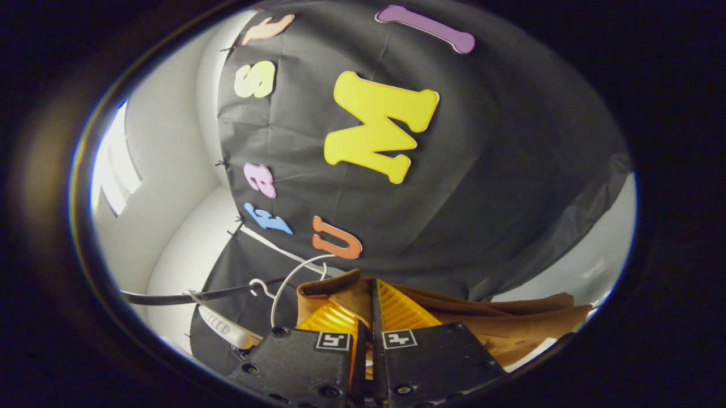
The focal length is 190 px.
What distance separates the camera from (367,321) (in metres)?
0.084

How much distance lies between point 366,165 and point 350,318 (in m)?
0.515

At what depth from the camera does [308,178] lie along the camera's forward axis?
2.156ft

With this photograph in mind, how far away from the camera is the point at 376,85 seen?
0.375 meters

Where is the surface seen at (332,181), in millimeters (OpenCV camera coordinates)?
(-113, -110, 633)

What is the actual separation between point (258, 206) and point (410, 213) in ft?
2.639

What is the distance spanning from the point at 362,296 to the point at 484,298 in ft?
4.305

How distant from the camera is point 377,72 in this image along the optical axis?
1.145 feet

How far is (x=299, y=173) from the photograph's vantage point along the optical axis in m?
0.657

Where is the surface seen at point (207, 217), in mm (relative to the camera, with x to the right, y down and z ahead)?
(-1620, 104, 1367)

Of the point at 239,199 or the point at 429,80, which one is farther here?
the point at 239,199

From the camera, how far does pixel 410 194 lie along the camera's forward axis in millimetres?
579

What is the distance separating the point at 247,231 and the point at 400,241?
3.378 feet

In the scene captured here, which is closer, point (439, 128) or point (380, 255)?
point (439, 128)

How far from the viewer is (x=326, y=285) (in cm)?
12.1

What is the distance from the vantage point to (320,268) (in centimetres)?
102.8

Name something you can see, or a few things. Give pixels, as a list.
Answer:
- white hanger [224,327]
- thin wire hook [267,292]
- rail [170,298]
